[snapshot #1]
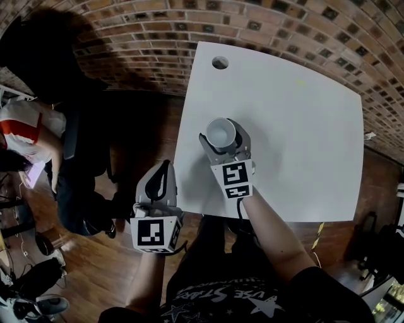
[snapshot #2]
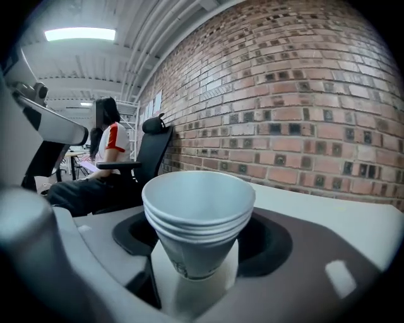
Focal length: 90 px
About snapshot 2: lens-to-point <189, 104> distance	62.7 cm.
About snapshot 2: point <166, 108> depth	87.0 cm.
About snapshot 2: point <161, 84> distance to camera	100.5 cm.
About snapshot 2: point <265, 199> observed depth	22.7 cm.
